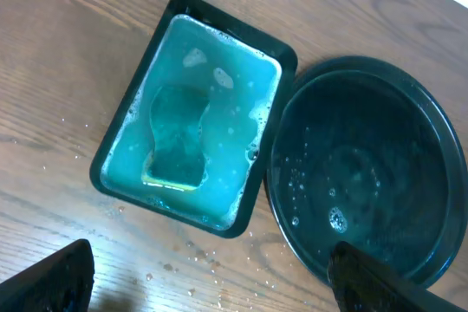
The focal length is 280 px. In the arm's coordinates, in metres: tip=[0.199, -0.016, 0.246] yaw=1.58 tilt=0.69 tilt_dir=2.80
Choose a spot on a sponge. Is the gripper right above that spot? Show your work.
Sponge: pixel (175, 139)
Spot straight below the gripper: (152, 221)
Gap right in the image ≈ 0.022 m
Gap up in the image ≈ 0.101 m
Image right, in the arm's axes = (cos(yaw), sin(yaw)) = (cos(1.58), sin(1.58)) = (-0.009, 1.000)
Image up, in the arm's axes = (-sin(yaw), cos(yaw)) = (-1.000, -0.009)
Move = gap right × image right + gap up × image up = 0.022 × (-0.009, 1.000) + 0.101 × (-1.000, -0.009) = (-0.101, 0.021) m
New position = tip + move = (0.199, -0.016) + (-0.101, 0.021) = (0.098, 0.005) m
Length of the move = √((-0.101)² + 0.021²) = 0.103 m
Lined up (within 0.02 m)? 0.103 ≥ 0.02, so no
